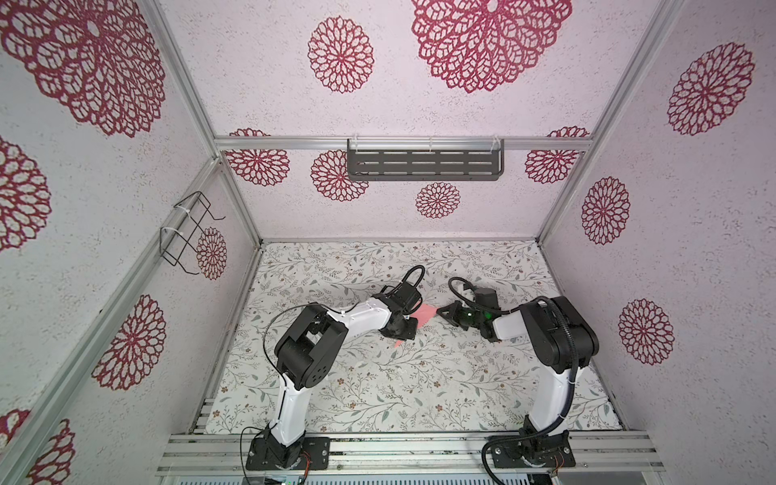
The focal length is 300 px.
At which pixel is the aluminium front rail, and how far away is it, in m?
(197, 454), 0.766 m
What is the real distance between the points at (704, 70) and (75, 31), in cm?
124.1
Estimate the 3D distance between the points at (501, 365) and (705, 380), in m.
0.432
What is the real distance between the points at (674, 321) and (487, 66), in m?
0.789
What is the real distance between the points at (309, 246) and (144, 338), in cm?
62.8
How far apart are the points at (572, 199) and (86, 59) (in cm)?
135.1
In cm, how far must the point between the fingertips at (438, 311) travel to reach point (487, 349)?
19.4
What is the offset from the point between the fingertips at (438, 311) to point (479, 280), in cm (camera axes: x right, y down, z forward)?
16.9, -10.2, 9.4
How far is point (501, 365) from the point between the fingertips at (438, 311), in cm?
25.4
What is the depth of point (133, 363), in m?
0.669
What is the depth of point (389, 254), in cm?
119.0
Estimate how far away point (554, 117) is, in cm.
90.9
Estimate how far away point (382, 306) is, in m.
0.691
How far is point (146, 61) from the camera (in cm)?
70.4
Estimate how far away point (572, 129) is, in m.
0.939
